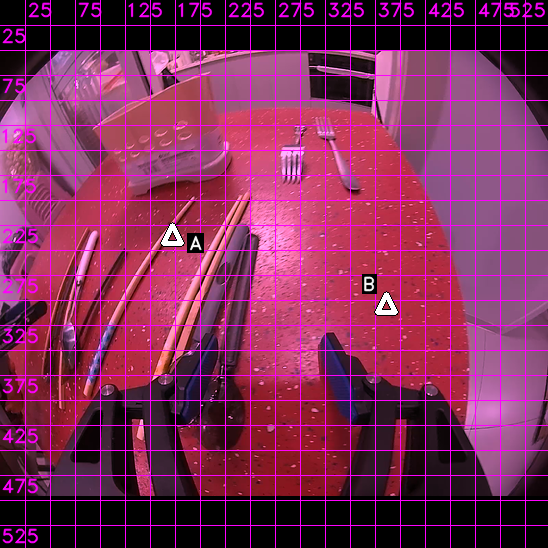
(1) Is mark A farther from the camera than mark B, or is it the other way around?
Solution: Mark A.
